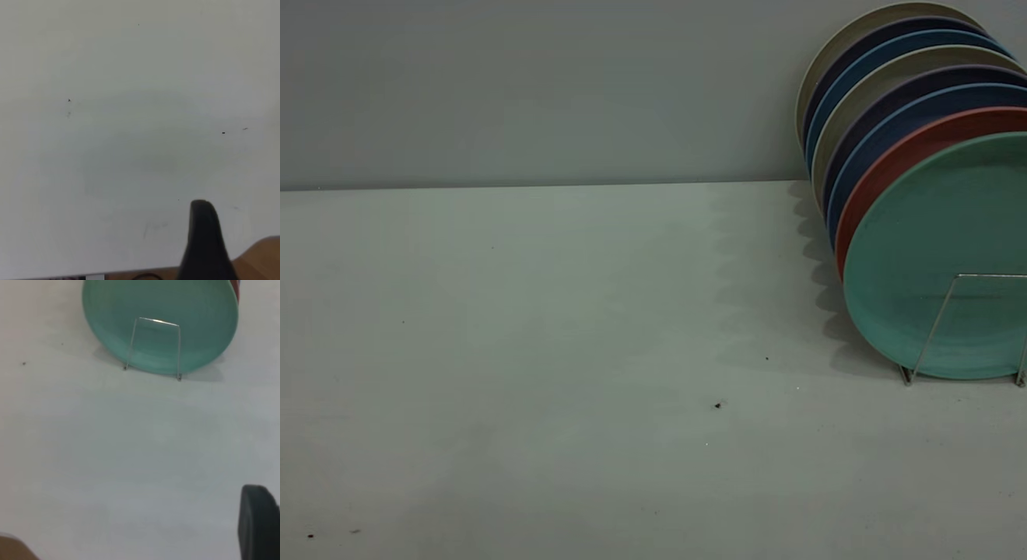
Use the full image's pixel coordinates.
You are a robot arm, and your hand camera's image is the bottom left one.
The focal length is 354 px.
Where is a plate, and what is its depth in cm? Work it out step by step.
Location: (159, 297)
Opposite edges: (91, 329), (236, 329)
Apparent size = 236 - 91 = 145 px
Real size ≈ 20.8 cm
Distance = focal length * real size / apparent size = 354 * 20.8 / 145 = 50.8 cm
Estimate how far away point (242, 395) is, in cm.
53.3
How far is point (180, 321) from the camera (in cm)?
51.2
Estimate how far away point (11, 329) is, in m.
0.574
